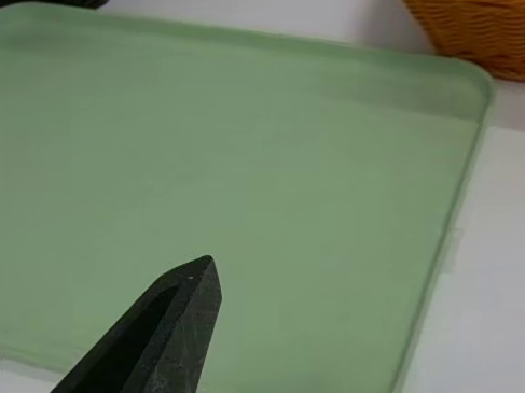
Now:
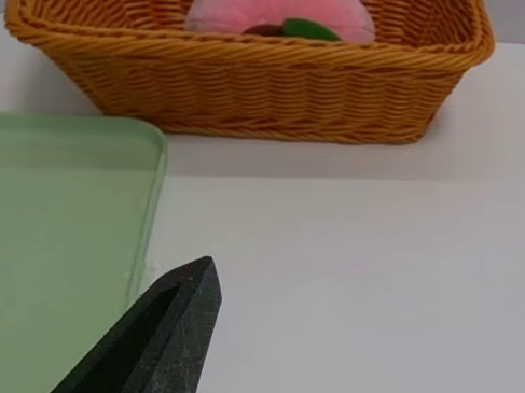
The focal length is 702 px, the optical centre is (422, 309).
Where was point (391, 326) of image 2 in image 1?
out of view
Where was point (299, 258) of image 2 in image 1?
out of view
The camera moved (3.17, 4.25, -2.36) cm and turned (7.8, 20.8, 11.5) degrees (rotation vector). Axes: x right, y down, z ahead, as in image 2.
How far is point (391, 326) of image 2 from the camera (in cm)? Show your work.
In image 1: out of view, so can't triangulate
Depth by eye ≈ 38.8 cm
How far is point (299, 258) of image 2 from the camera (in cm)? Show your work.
In image 1: out of view, so can't triangulate
Depth by eye ≈ 41.4 cm
